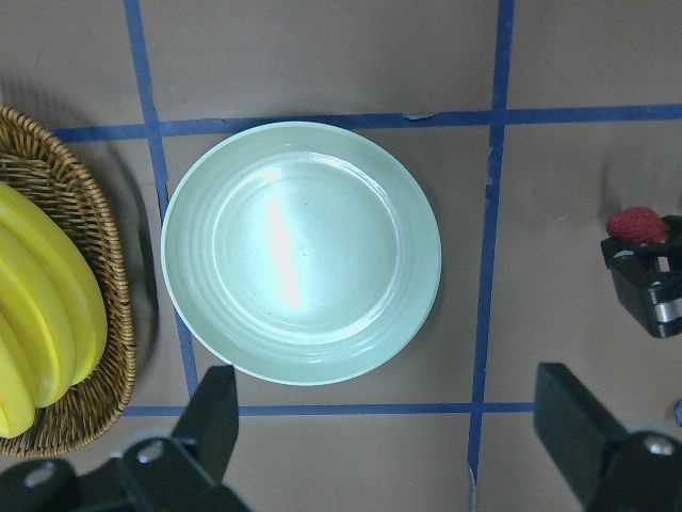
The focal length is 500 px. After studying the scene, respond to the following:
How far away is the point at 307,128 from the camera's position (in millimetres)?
320

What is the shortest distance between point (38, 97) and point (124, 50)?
7.0 cm

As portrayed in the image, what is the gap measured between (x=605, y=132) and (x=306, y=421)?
323 millimetres

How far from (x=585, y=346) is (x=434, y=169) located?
19.1 cm

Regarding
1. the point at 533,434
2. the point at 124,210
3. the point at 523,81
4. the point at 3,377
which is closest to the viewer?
the point at 3,377

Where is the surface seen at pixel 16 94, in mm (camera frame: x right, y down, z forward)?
(-227, -109, 338)

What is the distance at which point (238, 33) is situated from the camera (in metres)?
0.322

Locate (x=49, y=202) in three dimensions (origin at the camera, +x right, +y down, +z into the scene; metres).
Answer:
(-0.215, -0.038, 0.356)

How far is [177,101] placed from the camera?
33.7cm

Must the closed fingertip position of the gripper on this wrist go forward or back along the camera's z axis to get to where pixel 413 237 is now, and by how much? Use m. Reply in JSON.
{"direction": "forward", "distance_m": 0.193}

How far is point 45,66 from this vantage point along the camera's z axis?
0.331 m

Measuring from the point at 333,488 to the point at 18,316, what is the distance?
0.297m

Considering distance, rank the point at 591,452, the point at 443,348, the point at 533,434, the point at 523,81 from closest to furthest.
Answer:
the point at 591,452 < the point at 523,81 < the point at 443,348 < the point at 533,434

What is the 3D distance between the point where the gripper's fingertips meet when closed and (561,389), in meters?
0.054

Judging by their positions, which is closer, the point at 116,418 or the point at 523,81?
the point at 523,81

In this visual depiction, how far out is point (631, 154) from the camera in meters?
0.343

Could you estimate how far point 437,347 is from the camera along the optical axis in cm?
39.9

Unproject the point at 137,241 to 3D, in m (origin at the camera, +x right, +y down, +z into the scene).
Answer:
(-0.158, -0.010, 0.373)

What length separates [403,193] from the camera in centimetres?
33.9

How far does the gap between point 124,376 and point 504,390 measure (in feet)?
0.988

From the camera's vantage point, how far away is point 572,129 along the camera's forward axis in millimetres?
338

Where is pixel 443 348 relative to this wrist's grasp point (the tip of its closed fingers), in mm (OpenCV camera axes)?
(65, 36, 240)

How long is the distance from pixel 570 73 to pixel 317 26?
0.168 m

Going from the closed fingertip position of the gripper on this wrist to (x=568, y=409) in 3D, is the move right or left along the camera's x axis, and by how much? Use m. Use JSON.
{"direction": "right", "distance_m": 0.043}

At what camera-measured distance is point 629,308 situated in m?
0.273

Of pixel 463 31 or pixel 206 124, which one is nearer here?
pixel 463 31
